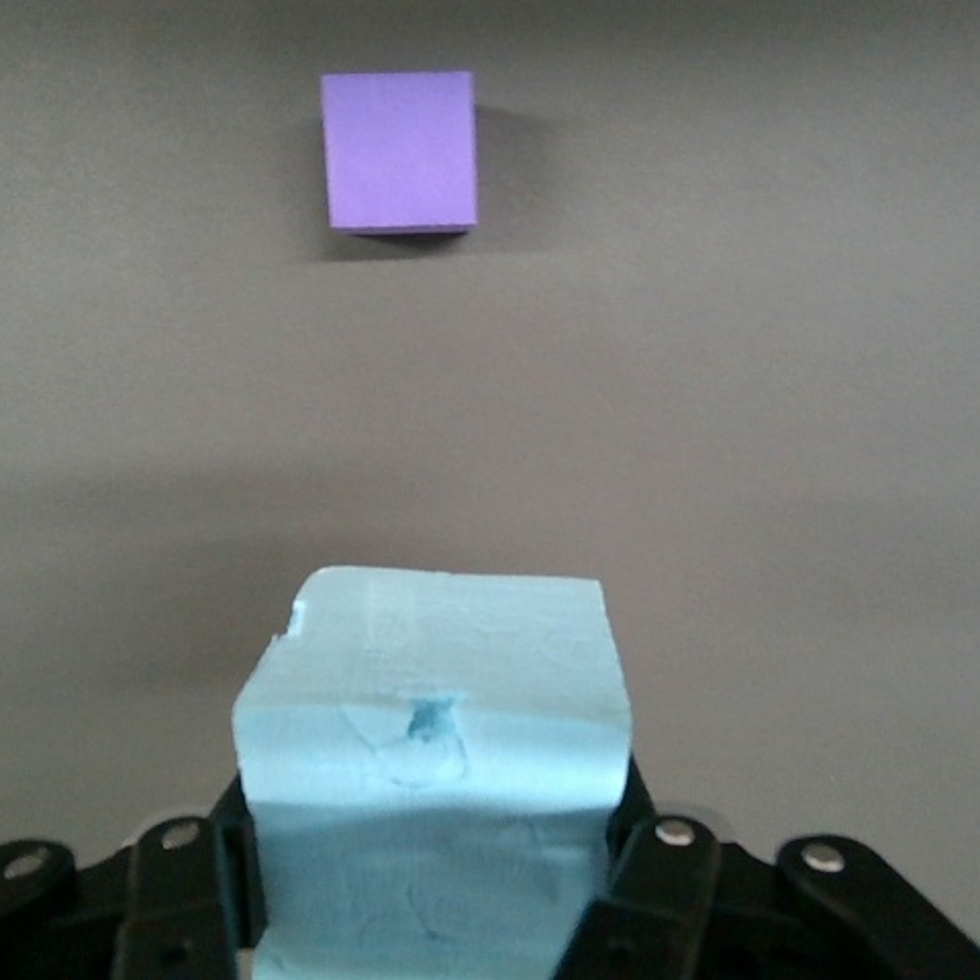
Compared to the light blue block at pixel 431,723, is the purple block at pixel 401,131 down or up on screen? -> up
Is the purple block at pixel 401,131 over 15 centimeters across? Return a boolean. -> false
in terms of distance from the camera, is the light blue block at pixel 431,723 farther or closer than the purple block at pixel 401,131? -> closer
